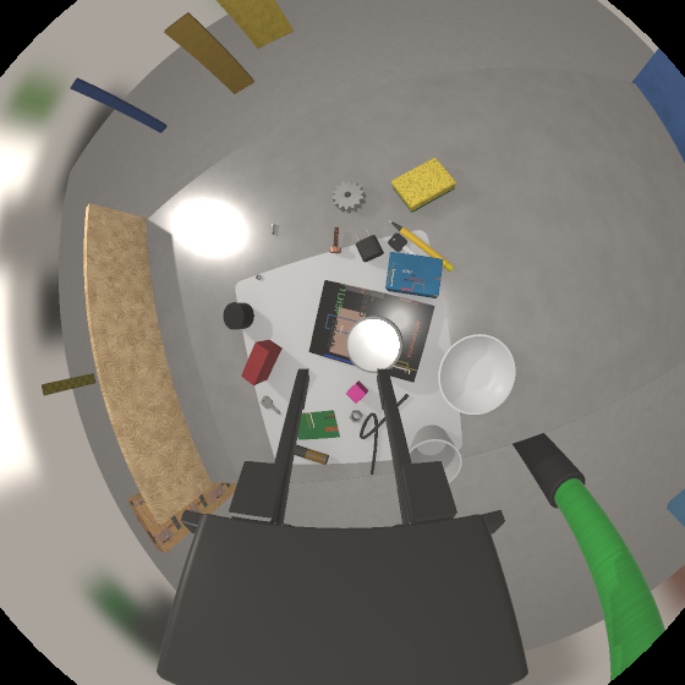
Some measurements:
### the depth at the plug seen at (368, 247)? Measure in cm. No need to be exact. Reply in plain English.
About 40 cm.

### The box seen at (414, 274) further away than the cup seen at (436, 450)?
No.

### Range to the spot at (418, 175)? Measure in cm. No need to be exact. Reply in plain English.
36 cm.

### From the camera, how far is the block seen at (357, 392)? Measure in cm. No need to be exact. Reply in plain English.
43 cm, roughly.

### The bowl seen at (476, 374) is how far from the camera? Measure in cm. No need to be exact. Reply in plain English.
Estimated at 39 cm.

### How far into the scene is the spot at (115, 274), counting from the camera? Measure in cm. No need to be exact. Reply in plain English.
The spot at (115, 274) sits about 47 cm away.

